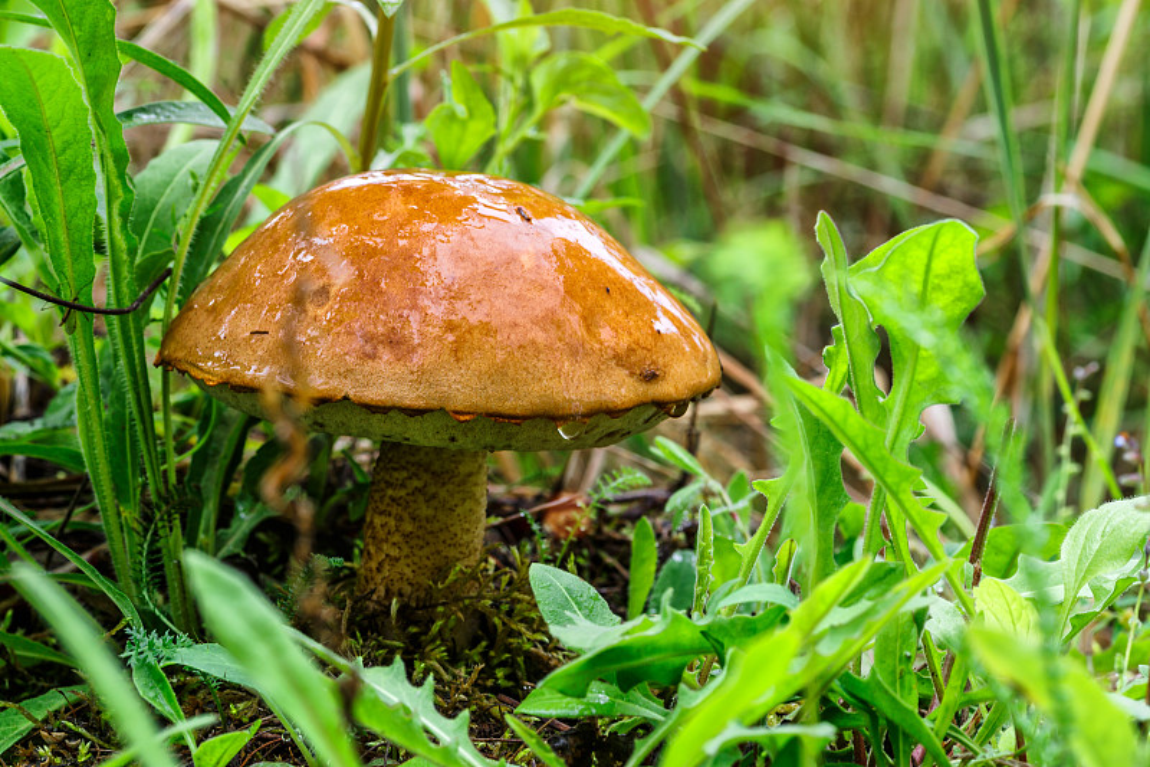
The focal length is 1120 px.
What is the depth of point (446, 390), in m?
0.171
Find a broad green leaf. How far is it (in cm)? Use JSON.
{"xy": [657, 651], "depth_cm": 16.1}
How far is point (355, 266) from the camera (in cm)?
18.1
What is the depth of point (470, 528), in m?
0.222
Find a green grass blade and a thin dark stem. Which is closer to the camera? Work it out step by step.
Green grass blade: at (176, 76), depth ≈ 20.8 cm
Thin dark stem: at (377, 88), depth ≈ 23.1 cm
Depths: 20.8 < 23.1
Answer: green grass blade
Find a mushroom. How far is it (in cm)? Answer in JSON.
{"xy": [442, 343], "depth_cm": 17.4}
